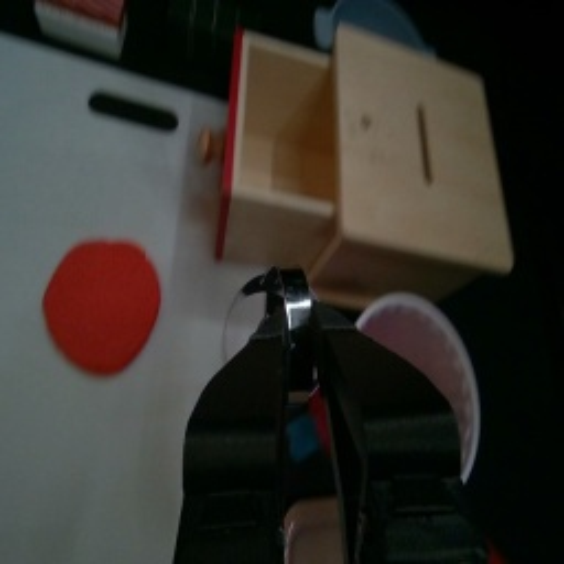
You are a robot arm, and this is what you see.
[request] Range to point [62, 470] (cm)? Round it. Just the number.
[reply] 24
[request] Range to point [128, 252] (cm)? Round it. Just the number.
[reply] 29
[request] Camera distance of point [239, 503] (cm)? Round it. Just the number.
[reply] 7
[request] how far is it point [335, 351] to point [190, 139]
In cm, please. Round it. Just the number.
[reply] 29
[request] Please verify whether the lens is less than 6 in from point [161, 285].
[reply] no
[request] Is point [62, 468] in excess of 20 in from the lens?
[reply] no
